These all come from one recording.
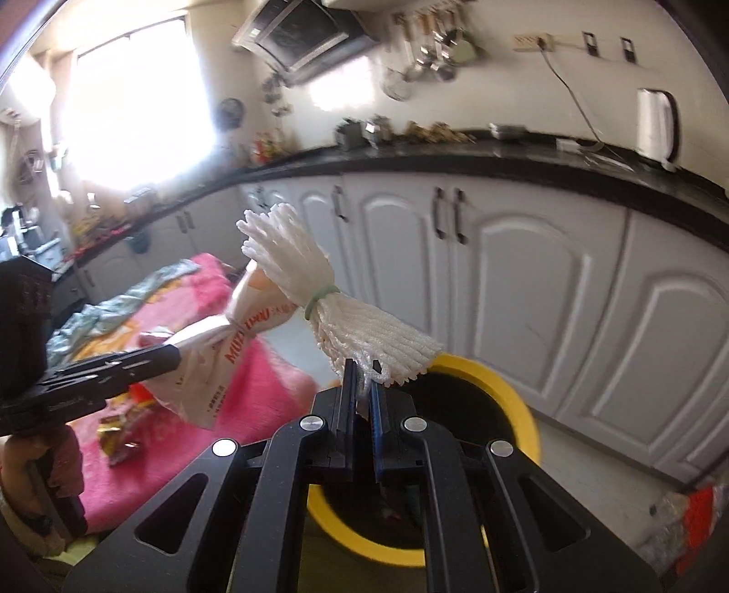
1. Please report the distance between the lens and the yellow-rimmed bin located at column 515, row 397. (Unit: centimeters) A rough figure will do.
29
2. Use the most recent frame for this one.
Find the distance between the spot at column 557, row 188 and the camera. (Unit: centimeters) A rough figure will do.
37
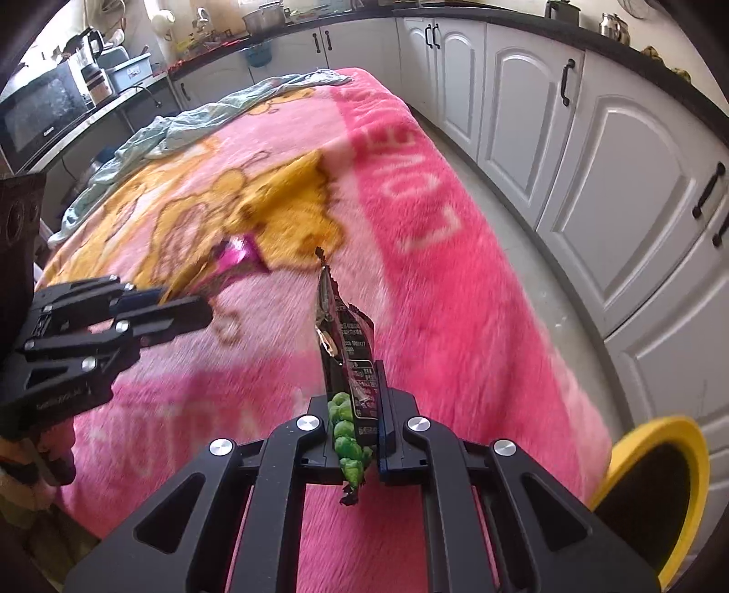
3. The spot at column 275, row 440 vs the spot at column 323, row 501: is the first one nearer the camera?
Yes
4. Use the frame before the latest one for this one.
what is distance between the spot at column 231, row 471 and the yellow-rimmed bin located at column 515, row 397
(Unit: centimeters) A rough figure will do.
33
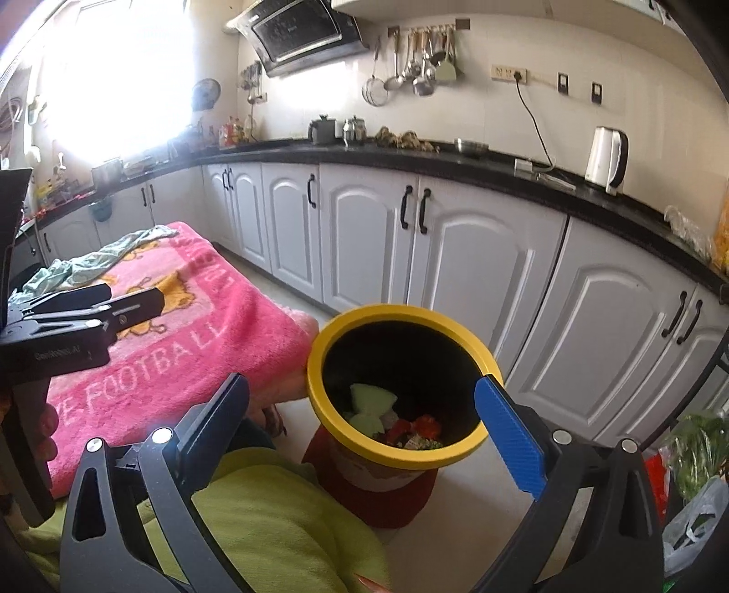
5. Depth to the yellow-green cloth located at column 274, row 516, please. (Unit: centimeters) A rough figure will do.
19
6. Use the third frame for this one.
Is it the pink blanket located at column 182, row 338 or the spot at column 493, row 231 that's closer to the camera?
pink blanket located at column 182, row 338
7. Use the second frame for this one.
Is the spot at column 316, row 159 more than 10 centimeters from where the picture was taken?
Yes
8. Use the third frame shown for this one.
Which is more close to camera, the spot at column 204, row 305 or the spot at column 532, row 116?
spot at column 204, row 305
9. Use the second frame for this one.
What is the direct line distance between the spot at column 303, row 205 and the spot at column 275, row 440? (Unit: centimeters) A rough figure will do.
18
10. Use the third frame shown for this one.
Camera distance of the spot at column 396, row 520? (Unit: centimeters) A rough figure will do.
43
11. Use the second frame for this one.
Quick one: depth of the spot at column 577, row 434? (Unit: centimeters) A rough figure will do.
10
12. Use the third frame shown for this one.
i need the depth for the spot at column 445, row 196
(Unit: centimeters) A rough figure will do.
65
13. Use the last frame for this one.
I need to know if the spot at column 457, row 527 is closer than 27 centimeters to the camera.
No
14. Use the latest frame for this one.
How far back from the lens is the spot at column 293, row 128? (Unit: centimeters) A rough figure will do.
163
